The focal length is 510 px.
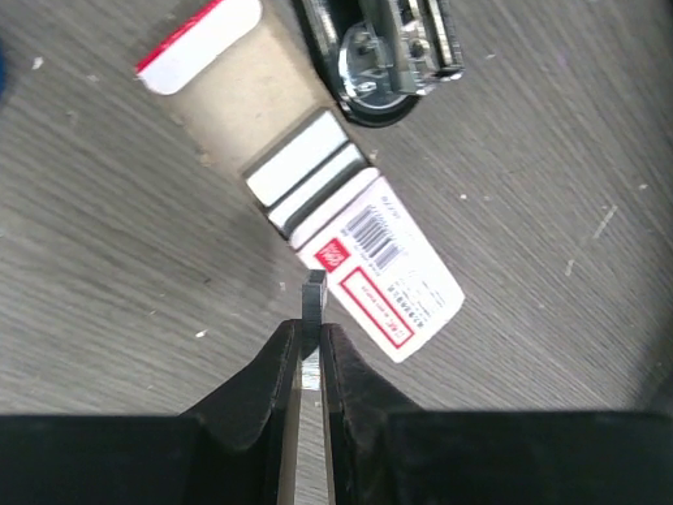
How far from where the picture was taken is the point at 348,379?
0.321 feet

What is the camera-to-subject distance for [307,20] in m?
0.151

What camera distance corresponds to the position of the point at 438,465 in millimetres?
32

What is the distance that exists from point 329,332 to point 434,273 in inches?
2.89

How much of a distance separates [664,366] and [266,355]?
291mm

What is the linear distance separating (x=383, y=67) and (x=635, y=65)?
129 mm

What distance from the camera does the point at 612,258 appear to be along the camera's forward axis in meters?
0.252

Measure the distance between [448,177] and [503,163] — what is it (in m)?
0.026

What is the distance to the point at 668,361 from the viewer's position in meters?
0.307

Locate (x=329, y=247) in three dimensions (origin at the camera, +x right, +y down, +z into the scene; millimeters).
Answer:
(-2, -1, 171)

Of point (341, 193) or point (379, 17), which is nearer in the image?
point (379, 17)

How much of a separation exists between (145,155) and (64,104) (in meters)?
0.024

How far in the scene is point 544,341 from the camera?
253 millimetres

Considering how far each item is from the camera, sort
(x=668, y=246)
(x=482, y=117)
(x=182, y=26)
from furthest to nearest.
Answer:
(x=668, y=246) > (x=482, y=117) > (x=182, y=26)

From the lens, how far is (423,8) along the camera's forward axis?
0.457 feet

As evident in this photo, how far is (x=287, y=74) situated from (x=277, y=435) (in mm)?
113

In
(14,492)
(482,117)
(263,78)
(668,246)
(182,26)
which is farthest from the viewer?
(668,246)

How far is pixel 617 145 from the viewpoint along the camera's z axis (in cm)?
22.7

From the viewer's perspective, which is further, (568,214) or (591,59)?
(568,214)

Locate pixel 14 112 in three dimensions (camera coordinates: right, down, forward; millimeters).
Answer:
(-85, -37, 132)

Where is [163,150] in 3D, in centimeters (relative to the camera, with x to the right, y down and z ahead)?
(-5.1, -3.0, 15.1)

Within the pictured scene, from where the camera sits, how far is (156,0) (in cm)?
13.8

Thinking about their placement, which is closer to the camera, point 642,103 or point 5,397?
point 5,397
